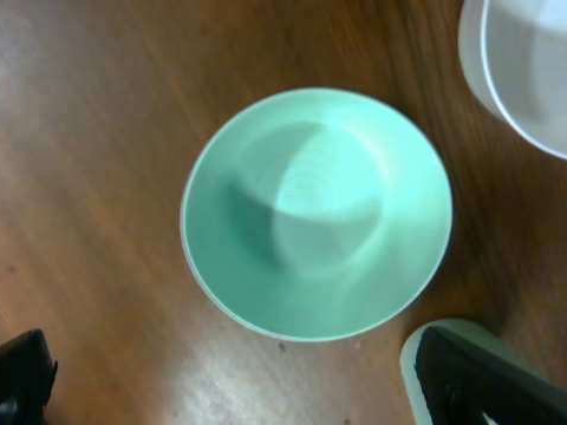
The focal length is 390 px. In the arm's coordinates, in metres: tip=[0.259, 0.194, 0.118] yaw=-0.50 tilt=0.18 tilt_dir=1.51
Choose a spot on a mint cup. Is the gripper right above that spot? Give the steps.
Mint cup: at (317, 211)
Going straight down, the gripper lands at: (255, 207)
Gap right in the picture ≈ 0.035 m
Gap up in the picture ≈ -0.001 m
Picture right, in the arm's axes = (cos(yaw), sin(yaw)) = (cos(-0.50), sin(-0.50)) = (0.878, -0.479)
Picture up, in the arm's axes = (-sin(yaw), cos(yaw)) = (0.479, 0.878)
Move = gap right · picture right + gap up · picture up = 0.035 · (0.878, -0.479) + (-0.001) · (0.479, 0.878) = (0.030, -0.018) m
Target = tip + move = (0.259, 0.194) + (0.030, -0.018) = (0.289, 0.176) m
Length of the move = √(0.030² + (-0.018)²) = 0.035 m
Lined up (within 0.02 m)? 0.035 ≥ 0.02, so no
